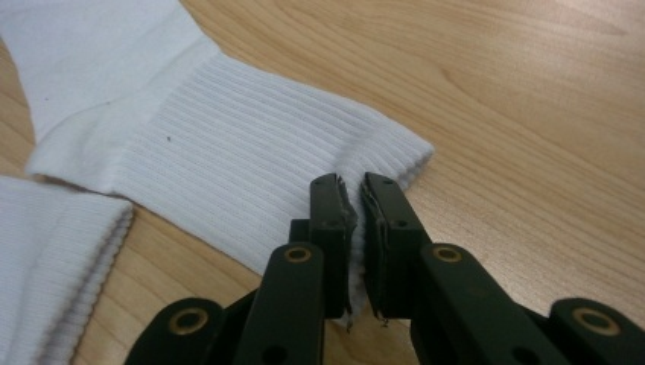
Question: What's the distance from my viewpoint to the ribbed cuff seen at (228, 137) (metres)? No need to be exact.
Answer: Approx. 0.12 metres.

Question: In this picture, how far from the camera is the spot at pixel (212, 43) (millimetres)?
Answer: Approx. 151 millimetres.

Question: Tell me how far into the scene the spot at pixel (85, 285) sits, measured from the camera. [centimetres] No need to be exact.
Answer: Approx. 11 centimetres.

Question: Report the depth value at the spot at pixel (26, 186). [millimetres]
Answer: Approx. 117 millimetres.

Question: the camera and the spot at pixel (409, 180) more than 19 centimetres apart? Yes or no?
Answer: No.

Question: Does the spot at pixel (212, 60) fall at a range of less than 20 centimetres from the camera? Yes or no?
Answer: Yes.

